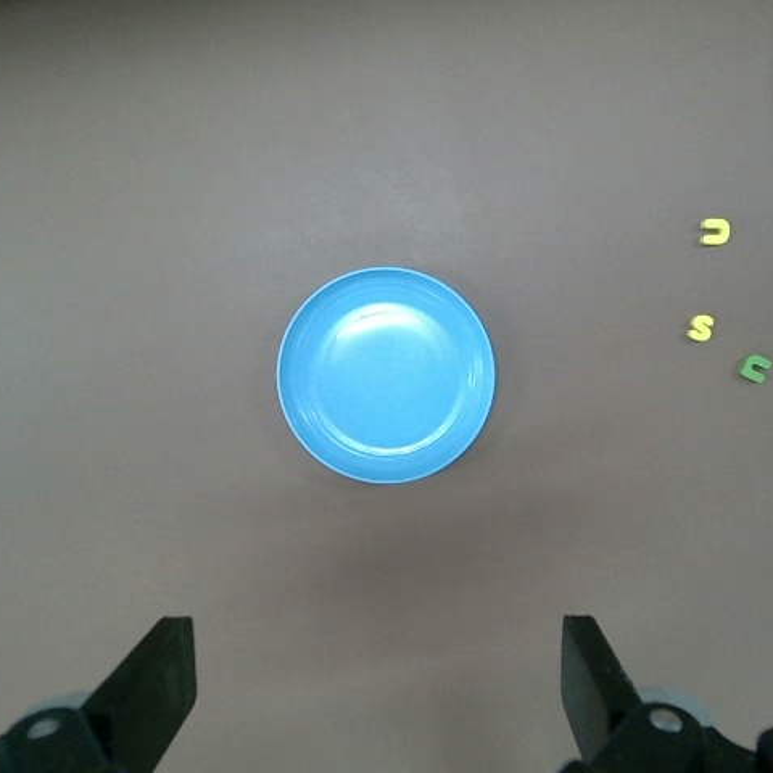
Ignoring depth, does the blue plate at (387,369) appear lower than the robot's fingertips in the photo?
no
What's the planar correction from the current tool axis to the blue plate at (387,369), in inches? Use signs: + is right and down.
[-0.8, -1.9]
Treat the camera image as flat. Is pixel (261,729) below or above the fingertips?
below
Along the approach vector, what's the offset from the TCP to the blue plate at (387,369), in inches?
16.8
